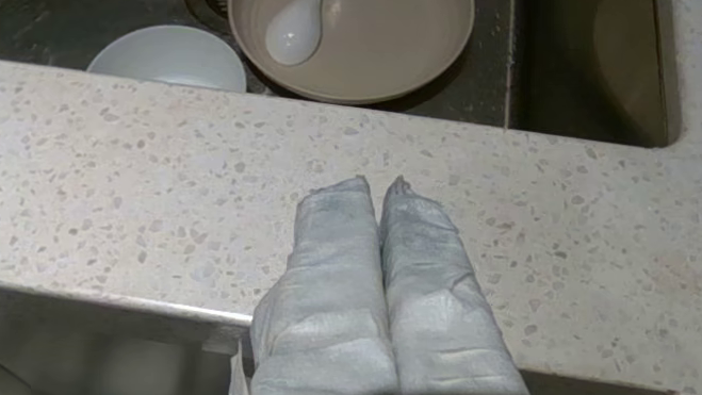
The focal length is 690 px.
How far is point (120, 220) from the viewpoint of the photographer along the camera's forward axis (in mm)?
268

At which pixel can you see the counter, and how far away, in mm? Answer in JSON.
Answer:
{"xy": [47, 171], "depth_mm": 277}

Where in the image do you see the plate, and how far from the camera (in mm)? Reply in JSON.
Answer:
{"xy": [366, 22], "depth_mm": 611}

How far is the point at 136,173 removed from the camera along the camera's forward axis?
0.279 metres

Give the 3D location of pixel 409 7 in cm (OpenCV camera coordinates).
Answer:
(4.9, -16.4, 62.2)

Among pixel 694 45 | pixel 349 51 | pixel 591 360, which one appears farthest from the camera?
pixel 349 51

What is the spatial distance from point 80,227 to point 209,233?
51 mm

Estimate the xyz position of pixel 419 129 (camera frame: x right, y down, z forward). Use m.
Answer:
(0.028, -0.028, 0.297)

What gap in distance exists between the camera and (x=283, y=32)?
58.1 cm

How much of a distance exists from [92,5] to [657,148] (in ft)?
1.668

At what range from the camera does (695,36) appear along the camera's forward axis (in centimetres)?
33.5

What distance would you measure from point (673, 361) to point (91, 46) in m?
0.531

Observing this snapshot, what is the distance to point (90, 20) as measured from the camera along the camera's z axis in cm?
62.3

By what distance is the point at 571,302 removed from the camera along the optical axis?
0.860ft

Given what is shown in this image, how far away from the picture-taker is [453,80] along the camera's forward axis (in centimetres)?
61.1

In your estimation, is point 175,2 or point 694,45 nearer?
point 694,45

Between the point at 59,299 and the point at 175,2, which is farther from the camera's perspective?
the point at 175,2

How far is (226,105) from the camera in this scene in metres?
0.297

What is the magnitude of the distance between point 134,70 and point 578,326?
0.413m
